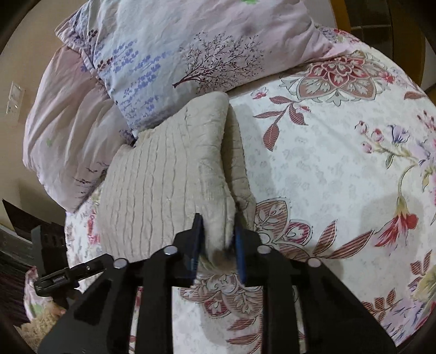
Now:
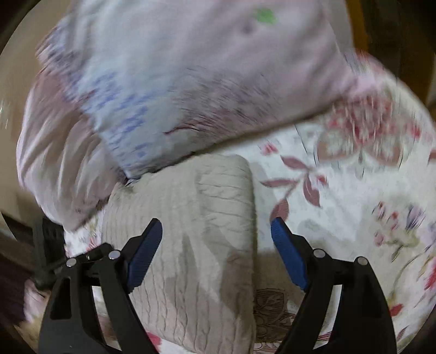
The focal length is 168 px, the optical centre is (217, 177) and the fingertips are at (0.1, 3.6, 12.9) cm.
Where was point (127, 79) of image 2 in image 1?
[143, 45]
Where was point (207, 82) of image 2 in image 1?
[208, 43]
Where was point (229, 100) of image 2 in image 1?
[225, 55]
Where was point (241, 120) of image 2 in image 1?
[234, 71]
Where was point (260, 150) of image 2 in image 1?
[252, 97]
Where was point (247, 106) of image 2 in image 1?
[239, 59]
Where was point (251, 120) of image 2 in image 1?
[243, 70]
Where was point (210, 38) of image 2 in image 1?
[210, 14]
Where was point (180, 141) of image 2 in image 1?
[185, 91]
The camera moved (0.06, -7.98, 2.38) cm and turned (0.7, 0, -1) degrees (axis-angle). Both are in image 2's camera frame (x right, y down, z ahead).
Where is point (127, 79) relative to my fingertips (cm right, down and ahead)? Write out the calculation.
Same point in image 1: (143, 45)
Lens distortion: too large to triangulate
Depth: about 14.4 cm
Right of the camera: about -10.2 cm
Down from the camera: about -11.1 cm
From the fingertips = (right, down, depth) - fingertips = (-10.2, -11.1, 14.4) - (0.1, 3.6, 12.9) = (-10.3, -14.7, 1.5) cm
Between the fingers? no
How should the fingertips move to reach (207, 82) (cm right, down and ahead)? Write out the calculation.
Same point in image 1: (208, 43)
Lens distortion: too large to triangulate
Depth: about 14.3 cm
Right of the camera: about -1.0 cm
Down from the camera: about -9.2 cm
From the fingertips = (right, down, depth) - fingertips = (-1.0, -9.2, 14.3) - (0.1, 3.6, 12.9) = (-1.1, -12.8, 1.4) cm
Between the fingers? no
